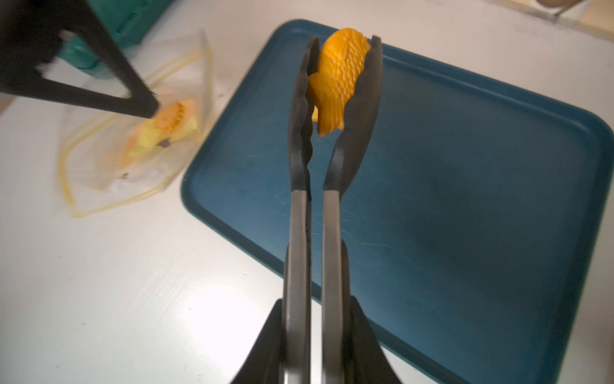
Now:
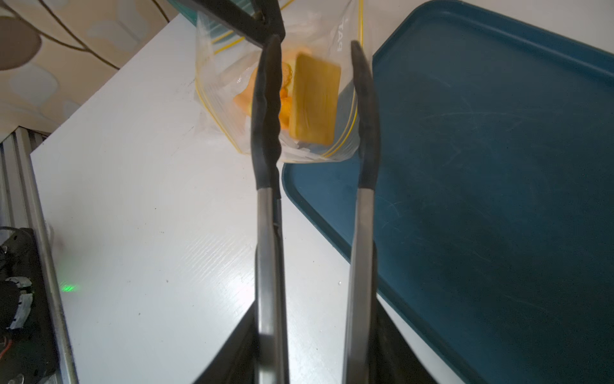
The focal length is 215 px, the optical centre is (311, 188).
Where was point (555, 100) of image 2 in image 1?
[381, 94]
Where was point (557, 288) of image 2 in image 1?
[394, 232]
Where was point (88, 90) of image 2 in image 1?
out of view
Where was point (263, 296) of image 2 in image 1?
moved
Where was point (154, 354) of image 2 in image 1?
out of view
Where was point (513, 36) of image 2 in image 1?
hidden
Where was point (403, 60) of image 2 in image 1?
[275, 77]
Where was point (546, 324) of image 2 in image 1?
[390, 260]
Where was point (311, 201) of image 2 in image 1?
[214, 212]
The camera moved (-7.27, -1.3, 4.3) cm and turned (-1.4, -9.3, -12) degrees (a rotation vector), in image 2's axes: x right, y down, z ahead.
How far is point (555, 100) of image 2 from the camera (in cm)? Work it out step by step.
In image 1: (381, 94)
Lens distortion: small, but non-square pixels can throw off triangulation
Depth by eye ≈ 18.7 cm
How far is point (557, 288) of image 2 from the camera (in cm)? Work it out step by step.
In image 1: (394, 232)
Lens distortion: small
With the camera's turn undone = (394, 232) rotated by (1.4, 9.3, 12) degrees = (425, 251)
Parallax in x = 425 − 557 = -132 px
Pixels from centre = 425 − 311 = 114 px
Depth = (focal length × move right − pixels from centre × move ahead) / parallax = (215 × (-7.27) − 114 × 4.3) / (-132) = (-1563.05 − 490.2) / (-132) = -2053.25 / (-132) = 15.6 cm
